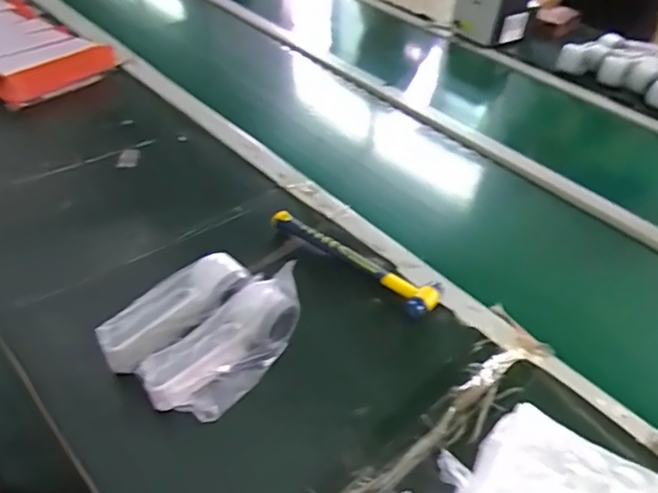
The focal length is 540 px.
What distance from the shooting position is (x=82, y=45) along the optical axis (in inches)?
40.72

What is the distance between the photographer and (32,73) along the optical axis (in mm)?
953

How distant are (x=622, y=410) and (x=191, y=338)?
0.452 meters

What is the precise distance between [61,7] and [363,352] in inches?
47.89

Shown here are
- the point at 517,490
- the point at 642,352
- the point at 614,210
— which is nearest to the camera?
the point at 517,490

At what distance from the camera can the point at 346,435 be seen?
1.744 ft

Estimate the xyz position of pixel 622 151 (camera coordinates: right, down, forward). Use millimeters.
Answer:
(838, -271, 1512)

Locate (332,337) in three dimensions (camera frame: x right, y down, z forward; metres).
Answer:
(0.005, 0.109, 0.648)

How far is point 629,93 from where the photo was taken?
3.728 feet

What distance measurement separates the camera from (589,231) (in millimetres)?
994

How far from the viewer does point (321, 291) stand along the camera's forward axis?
2.168ft

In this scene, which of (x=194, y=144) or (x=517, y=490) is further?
(x=194, y=144)

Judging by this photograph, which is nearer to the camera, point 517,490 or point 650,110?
point 517,490

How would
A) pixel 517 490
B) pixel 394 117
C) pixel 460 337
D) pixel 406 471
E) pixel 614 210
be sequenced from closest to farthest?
pixel 517 490, pixel 406 471, pixel 460 337, pixel 614 210, pixel 394 117

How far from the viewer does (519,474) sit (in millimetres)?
424

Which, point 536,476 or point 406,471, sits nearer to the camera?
point 536,476

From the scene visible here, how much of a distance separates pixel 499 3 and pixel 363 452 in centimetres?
107.3

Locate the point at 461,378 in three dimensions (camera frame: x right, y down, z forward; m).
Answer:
(0.144, 0.143, 0.576)

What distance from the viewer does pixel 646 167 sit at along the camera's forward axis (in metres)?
1.490

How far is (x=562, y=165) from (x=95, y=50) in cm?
130.6

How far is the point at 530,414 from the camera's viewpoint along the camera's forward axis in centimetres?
47.0

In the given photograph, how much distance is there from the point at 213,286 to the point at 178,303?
4.0cm

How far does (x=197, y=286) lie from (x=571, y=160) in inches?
54.65
